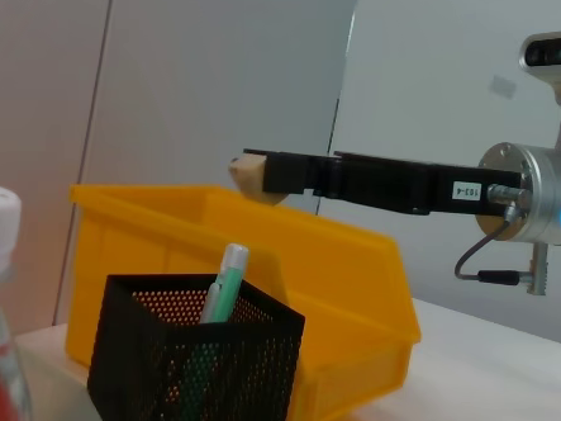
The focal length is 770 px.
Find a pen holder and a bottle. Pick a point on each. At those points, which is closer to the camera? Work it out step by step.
Pen holder: pixel (163, 368), depth ~ 31.9 cm
Bottle: pixel (4, 398), depth ~ 19.5 cm
Comparison: 19.5 < 31.9
Closer to the camera: bottle
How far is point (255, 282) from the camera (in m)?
0.436
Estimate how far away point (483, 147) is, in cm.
93.3
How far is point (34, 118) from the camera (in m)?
0.545
